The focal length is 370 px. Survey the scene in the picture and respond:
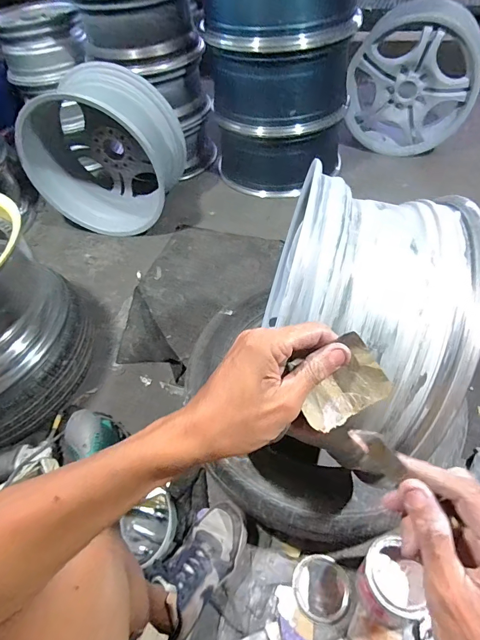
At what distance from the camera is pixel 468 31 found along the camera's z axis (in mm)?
1176

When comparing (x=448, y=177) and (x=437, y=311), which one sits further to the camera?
(x=448, y=177)

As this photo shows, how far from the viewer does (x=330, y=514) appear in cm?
57.0

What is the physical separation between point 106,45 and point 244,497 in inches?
57.39

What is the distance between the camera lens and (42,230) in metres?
1.382

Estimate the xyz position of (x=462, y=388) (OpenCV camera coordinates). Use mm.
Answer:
(233, 72, 388)

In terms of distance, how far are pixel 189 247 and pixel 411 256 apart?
89.6 centimetres

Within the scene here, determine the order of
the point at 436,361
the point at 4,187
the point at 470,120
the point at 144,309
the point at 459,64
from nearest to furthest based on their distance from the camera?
the point at 436,361 → the point at 144,309 → the point at 459,64 → the point at 4,187 → the point at 470,120

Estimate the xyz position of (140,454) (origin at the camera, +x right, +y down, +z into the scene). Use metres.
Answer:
(-0.064, 0.086, 0.237)

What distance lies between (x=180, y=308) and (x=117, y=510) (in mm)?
851

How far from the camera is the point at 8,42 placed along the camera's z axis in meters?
1.340

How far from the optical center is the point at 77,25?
1274mm

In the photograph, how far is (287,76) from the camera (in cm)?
119.3

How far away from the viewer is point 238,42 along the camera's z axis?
1.122m

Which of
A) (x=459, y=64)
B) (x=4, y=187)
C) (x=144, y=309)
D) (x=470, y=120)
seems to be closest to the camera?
(x=144, y=309)

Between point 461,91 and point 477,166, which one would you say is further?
point 477,166

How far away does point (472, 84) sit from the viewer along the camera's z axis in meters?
1.216

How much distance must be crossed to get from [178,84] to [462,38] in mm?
911

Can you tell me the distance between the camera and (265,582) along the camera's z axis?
65.7 cm

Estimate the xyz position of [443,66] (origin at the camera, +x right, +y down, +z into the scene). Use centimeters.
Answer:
(67.8, -84.3, 123.1)

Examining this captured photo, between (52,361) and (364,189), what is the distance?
116.4cm

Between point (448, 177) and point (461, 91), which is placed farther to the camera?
point (448, 177)

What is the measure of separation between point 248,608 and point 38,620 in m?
0.498
